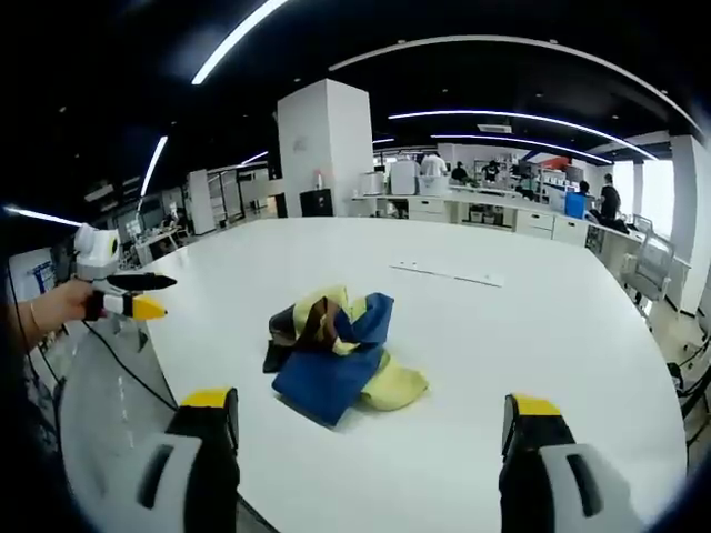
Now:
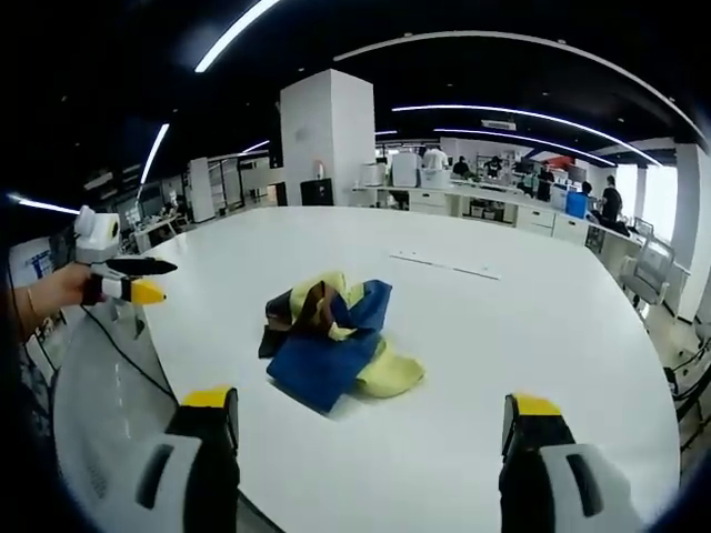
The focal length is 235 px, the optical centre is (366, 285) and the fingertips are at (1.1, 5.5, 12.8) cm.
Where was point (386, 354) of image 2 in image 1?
[389, 367]
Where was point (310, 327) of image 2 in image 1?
[314, 342]
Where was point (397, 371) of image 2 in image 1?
[401, 384]
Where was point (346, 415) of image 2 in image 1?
[350, 428]
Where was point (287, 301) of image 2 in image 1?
[290, 317]
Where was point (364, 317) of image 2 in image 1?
[366, 331]
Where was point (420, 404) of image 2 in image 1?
[424, 416]
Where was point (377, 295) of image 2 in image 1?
[379, 309]
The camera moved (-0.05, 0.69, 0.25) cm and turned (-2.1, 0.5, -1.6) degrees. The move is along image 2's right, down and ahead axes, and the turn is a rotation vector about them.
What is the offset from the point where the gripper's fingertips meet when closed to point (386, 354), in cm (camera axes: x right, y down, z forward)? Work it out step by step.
Same point in image 1: (389, 367)
Lens distortion: small
With the camera's turn undone = (389, 367) rotated by (2.1, -0.5, 1.6) degrees = (385, 358)
Parallax in y = 358 − 354 = 4 px, too small to triangulate
Estimated depth ≈ 27.9 cm
Right of the camera ≈ 2.4 cm
Down from the camera ≈ 8.6 cm
From the fingertips = (right, down, depth) − fingertips = (2.4, 8.6, 27.9) − (1.1, 5.5, 12.8) = (1.3, 3.1, 15.1) cm
If I closed now, would that point be between the fingertips? no
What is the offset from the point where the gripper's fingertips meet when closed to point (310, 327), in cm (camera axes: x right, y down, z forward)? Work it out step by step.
Same point in image 1: (314, 342)
Lens distortion: small
With the camera's turn undone = (314, 342) rotated by (2.1, -0.5, 1.6) degrees = (311, 332)
Parallax in y = 332 − 327 = 5 px, too small to triangulate
Estimated depth ≈ 28.2 cm
Right of the camera ≈ -7.0 cm
Down from the camera ≈ 5.2 cm
From the fingertips = (right, down, depth) − fingertips = (-7.0, 5.2, 28.2) − (1.1, 5.5, 12.8) = (-8.1, -0.3, 15.4) cm
If I closed now, would that point be between the fingertips? no
